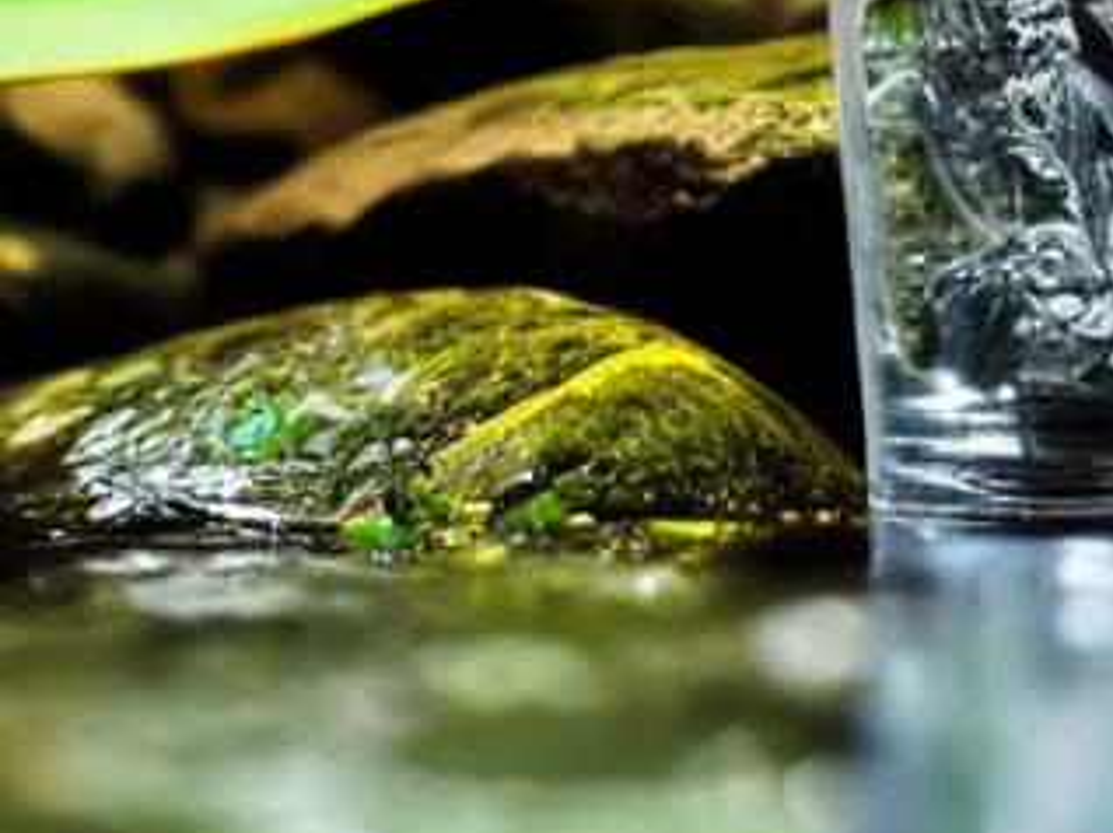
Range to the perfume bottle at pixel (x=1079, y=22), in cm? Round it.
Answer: It's 63 cm away.
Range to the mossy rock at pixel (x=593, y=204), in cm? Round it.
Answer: It's 70 cm away.
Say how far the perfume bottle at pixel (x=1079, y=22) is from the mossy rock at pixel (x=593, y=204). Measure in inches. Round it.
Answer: Best guess: 4 in.
